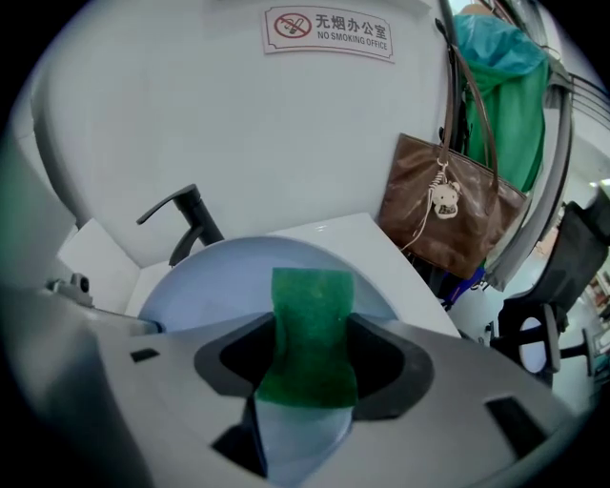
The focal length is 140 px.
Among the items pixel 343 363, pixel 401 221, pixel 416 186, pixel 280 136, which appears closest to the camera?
pixel 343 363

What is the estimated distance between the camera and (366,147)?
27.2cm

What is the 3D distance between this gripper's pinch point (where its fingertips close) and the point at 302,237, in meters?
0.23

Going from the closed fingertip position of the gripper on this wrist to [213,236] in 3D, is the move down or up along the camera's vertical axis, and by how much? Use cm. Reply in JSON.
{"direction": "up", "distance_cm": 6.4}

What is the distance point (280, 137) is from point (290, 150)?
30 millimetres

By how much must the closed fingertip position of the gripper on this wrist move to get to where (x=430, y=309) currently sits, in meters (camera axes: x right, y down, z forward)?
(0.215, 0.061, 0.084)

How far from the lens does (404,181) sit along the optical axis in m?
0.29

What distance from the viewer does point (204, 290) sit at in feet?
0.43

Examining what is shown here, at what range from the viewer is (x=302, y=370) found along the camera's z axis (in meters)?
0.09

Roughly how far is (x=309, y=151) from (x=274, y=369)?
0.34m

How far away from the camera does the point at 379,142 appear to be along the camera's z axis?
266mm

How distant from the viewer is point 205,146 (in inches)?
8.25

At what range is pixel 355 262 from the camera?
0.899 ft

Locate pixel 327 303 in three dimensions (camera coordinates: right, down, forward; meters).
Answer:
(0.013, 0.042, 0.095)

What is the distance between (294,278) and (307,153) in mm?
267

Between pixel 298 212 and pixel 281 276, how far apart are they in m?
0.27

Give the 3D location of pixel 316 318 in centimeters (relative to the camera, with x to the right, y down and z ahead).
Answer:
(0.5, 5.3, 9.4)

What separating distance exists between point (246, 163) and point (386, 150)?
313 mm

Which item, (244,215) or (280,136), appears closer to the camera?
(280,136)

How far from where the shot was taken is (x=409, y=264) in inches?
9.87

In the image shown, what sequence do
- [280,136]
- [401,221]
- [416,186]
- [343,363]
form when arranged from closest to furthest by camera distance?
1. [343,363]
2. [280,136]
3. [416,186]
4. [401,221]

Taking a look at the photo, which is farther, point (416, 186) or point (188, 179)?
point (416, 186)

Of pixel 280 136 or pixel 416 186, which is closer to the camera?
pixel 280 136

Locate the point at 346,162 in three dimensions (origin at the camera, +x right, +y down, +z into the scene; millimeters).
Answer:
(83, -180, 291)

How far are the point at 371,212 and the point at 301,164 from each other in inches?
9.47

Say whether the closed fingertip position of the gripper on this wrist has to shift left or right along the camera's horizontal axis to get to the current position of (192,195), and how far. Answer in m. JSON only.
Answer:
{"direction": "left", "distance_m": 0.166}

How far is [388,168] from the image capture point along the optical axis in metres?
0.31
